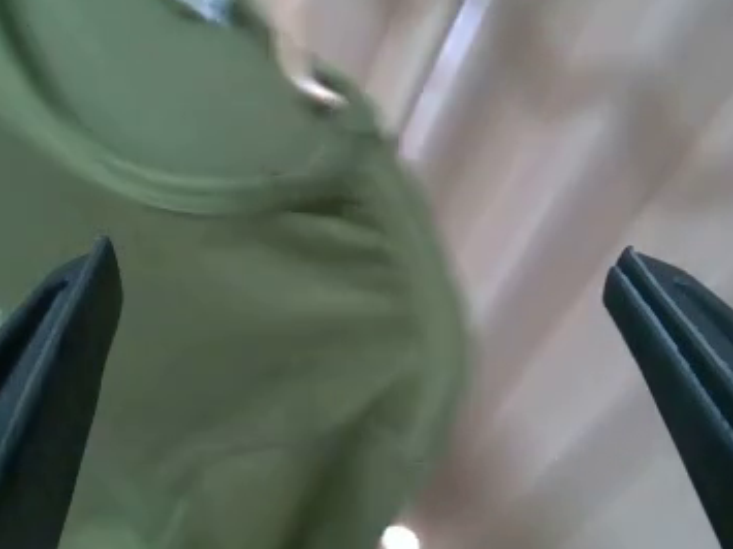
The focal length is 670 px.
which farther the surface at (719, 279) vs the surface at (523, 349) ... The surface at (523, 349)
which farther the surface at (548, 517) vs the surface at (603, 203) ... The surface at (548, 517)
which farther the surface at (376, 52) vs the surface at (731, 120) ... The surface at (376, 52)
